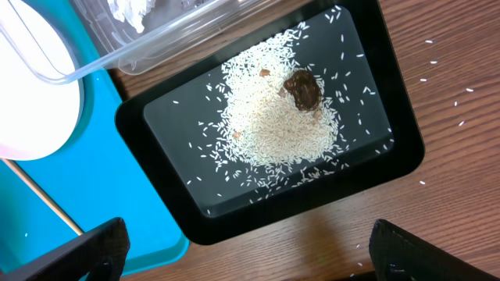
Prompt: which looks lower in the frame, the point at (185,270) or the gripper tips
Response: the point at (185,270)

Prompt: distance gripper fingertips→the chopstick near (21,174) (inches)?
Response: about 14.9 in

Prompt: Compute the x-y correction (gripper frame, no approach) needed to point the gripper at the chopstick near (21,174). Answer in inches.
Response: left: 11.8 in / down: 4.2 in

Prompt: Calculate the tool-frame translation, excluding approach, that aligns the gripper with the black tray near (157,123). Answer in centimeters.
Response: left: 10.7 cm / down: 3.5 cm

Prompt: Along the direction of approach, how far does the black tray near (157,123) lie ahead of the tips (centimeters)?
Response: about 20.5 cm

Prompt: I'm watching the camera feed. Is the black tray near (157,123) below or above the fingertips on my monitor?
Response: above

